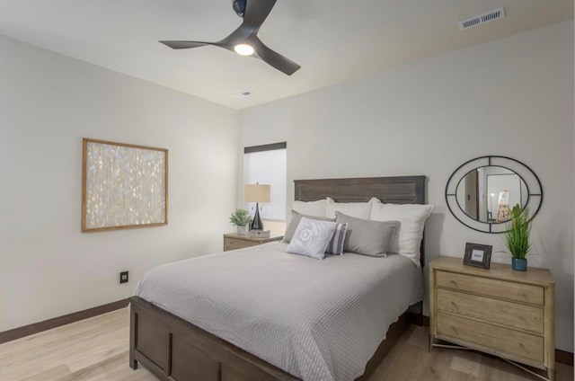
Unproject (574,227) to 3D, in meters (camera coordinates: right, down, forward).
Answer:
(2.18, 0.28, 2.21)

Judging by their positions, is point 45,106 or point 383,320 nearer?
point 383,320

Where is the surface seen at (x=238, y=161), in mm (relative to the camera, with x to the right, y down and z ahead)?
(-778, -464, 4633)

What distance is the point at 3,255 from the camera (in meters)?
2.51

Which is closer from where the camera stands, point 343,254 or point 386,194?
point 343,254

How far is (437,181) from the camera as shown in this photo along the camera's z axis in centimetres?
284

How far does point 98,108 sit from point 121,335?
7.50 ft

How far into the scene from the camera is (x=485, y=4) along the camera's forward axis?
206 cm

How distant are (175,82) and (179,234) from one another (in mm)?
1932

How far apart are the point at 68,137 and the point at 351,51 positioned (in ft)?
9.44

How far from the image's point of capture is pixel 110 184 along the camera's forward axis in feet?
10.4

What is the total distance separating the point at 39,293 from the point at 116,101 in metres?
2.04

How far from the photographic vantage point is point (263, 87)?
12.0 ft

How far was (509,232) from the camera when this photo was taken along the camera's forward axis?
93.2 inches

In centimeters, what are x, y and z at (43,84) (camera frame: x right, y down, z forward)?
(-228, -100, 273)

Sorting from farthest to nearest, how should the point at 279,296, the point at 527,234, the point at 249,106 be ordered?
the point at 249,106, the point at 527,234, the point at 279,296

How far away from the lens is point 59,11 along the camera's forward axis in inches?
85.3

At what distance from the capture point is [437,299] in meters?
2.35

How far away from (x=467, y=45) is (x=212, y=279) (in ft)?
9.62

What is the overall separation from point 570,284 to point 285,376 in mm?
2370

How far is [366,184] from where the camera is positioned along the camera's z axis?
127 inches

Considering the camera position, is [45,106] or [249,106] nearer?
[45,106]

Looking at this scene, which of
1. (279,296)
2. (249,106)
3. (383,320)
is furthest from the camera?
(249,106)
